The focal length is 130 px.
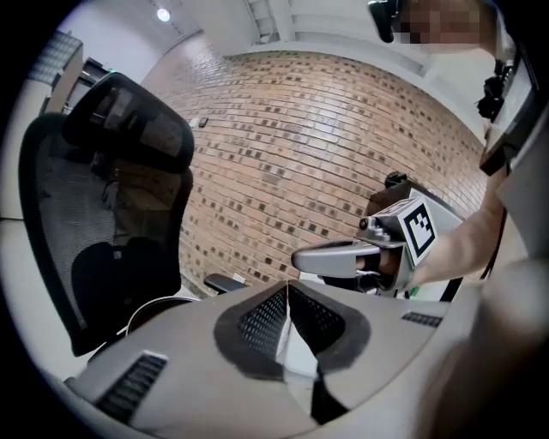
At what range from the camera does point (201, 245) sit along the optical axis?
874mm

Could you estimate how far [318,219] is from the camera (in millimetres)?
721

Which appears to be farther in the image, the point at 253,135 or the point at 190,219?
the point at 190,219

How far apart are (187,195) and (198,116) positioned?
1.060m

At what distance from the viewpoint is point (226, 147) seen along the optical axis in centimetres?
83.2

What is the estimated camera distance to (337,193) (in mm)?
698

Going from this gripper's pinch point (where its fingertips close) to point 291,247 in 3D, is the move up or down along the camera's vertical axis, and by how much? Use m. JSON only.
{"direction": "down", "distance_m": 0.135}

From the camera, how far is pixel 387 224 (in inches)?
5.38

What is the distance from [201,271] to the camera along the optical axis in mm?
877

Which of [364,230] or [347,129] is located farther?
[347,129]

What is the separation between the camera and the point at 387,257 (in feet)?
0.376

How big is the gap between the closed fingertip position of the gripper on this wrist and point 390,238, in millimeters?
120

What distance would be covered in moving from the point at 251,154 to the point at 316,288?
87.1 cm

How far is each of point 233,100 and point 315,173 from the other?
0.929 meters

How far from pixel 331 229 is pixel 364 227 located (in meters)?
0.567

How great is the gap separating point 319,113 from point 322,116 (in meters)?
0.031

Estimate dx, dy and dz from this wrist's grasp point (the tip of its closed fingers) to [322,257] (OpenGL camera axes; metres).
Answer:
(0.033, 0.010, -0.017)

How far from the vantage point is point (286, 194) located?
754 mm

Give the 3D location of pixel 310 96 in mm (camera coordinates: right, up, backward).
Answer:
(202, 842, -708)

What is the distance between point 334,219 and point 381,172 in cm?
41.4

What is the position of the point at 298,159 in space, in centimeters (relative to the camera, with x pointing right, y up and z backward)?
(10.0, 33.5, -73.8)

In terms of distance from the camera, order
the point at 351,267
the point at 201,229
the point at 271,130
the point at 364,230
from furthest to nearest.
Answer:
the point at 201,229
the point at 271,130
the point at 364,230
the point at 351,267

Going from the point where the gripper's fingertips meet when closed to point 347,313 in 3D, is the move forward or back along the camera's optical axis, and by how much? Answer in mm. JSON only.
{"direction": "back", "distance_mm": 60}

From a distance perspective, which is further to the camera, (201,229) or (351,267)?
(201,229)

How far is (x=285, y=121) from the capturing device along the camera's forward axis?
0.748 m

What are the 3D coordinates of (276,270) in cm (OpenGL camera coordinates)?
(-3.4, -34.2, -76.7)

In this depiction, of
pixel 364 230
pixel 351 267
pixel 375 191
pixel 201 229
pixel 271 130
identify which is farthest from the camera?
pixel 201 229
